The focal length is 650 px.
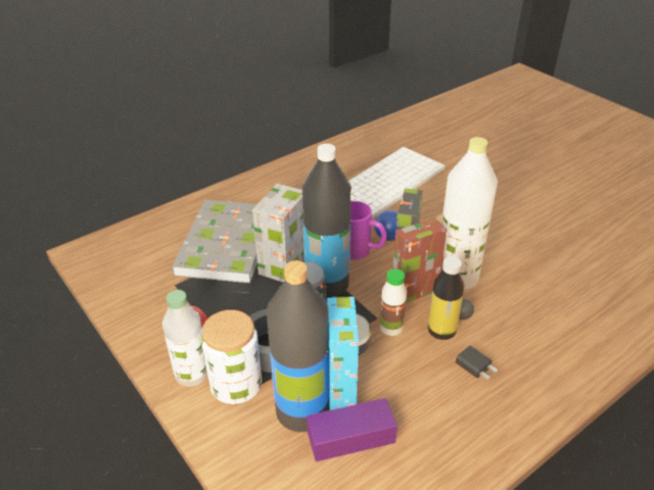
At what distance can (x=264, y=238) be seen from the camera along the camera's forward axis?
1258 millimetres

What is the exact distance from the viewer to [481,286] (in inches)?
51.22

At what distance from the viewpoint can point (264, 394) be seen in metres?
1.099

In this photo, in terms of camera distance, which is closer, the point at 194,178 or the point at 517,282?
the point at 517,282

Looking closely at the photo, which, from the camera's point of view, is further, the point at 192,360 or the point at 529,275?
the point at 529,275

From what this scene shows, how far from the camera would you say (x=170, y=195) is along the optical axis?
2.663 meters

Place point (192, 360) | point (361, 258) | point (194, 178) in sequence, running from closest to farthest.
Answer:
point (192, 360)
point (361, 258)
point (194, 178)

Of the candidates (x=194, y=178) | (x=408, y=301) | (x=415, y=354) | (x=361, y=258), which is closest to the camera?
(x=415, y=354)

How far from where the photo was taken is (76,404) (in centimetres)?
186.5

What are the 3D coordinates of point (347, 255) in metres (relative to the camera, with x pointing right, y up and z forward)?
(0.040, -0.020, 1.238)

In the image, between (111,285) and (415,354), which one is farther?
(111,285)

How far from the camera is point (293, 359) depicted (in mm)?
930

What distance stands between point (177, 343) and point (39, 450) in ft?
3.174

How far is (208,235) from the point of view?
1389 millimetres

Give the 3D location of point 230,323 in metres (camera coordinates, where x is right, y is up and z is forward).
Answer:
(-0.152, -0.123, 1.030)

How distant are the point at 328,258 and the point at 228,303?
0.220 metres

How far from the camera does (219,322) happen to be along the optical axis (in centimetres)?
103.2

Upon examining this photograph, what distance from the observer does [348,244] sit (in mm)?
1226

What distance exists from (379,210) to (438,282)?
0.390 meters

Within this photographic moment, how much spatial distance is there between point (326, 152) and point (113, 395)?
116.2 centimetres

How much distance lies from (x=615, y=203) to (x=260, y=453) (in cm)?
101.3

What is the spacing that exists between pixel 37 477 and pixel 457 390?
1188 millimetres

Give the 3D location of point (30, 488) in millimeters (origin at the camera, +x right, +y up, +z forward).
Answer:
(-757, -622, 1666)
